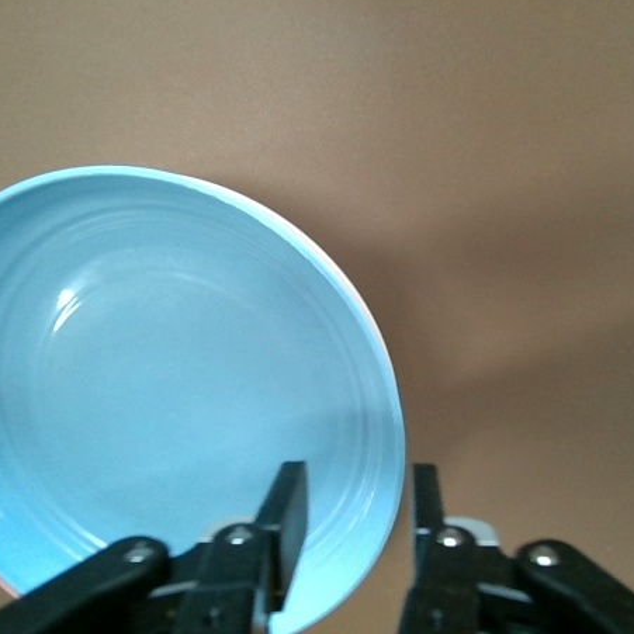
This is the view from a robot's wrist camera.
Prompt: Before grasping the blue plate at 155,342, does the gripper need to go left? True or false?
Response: True.

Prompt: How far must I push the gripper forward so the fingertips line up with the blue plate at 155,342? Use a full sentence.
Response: Along the tool axis, the blue plate at 155,342 sits beyond the tool tip by 68 millimetres.

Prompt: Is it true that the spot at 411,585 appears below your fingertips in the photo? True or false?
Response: True.

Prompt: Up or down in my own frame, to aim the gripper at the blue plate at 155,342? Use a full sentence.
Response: For pointing at the blue plate at 155,342, the required vertical shift in the gripper frame is up.

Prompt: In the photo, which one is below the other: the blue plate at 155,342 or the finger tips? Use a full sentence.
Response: In the photo, the finger tips are below the blue plate at 155,342.

